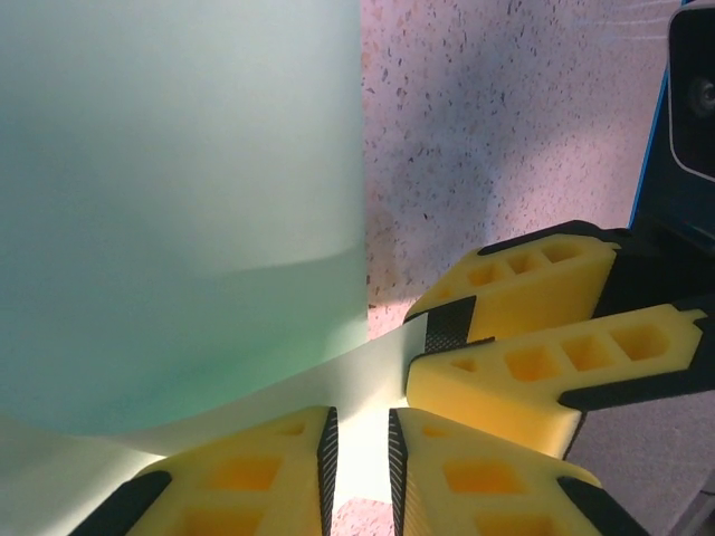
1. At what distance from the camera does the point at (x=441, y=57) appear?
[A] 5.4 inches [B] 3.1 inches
A
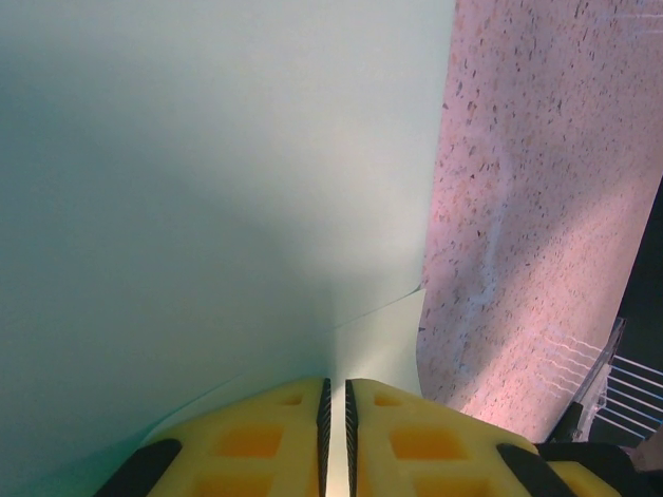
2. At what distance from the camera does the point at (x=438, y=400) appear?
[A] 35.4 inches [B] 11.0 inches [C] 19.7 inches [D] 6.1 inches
D
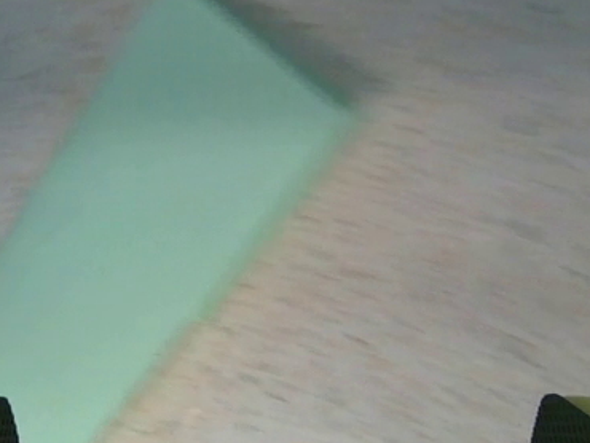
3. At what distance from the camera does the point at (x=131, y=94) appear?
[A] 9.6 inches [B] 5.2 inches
A
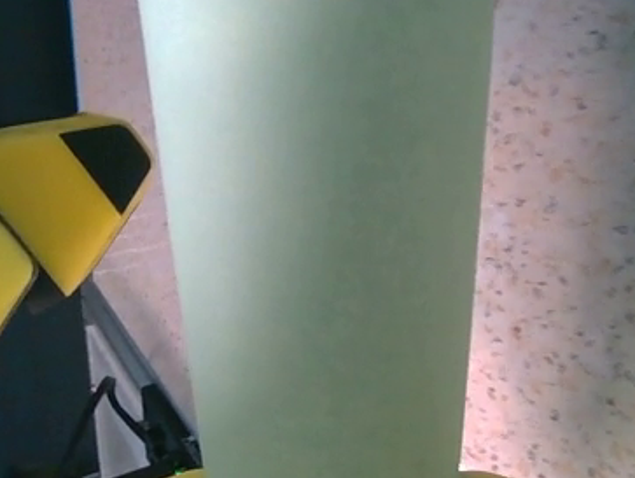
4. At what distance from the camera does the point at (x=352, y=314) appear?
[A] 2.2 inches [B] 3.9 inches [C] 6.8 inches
A
